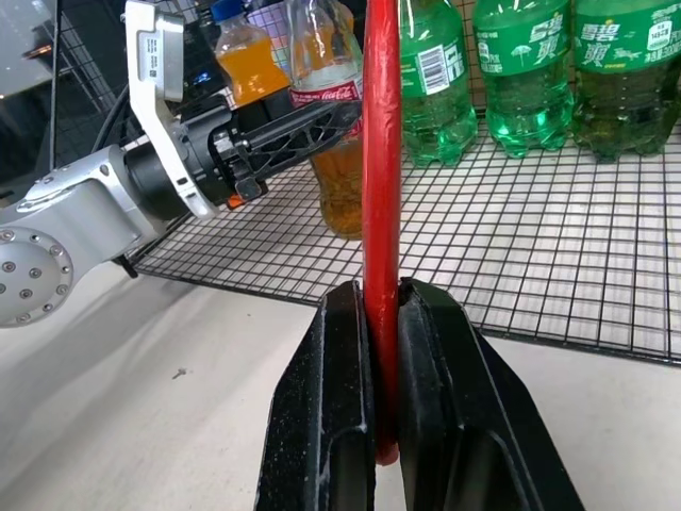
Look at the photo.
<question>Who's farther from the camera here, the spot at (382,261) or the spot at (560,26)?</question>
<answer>The spot at (560,26)</answer>
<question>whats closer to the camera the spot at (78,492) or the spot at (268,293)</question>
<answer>The spot at (78,492)</answer>
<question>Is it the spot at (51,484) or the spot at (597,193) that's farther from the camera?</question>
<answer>The spot at (597,193)</answer>
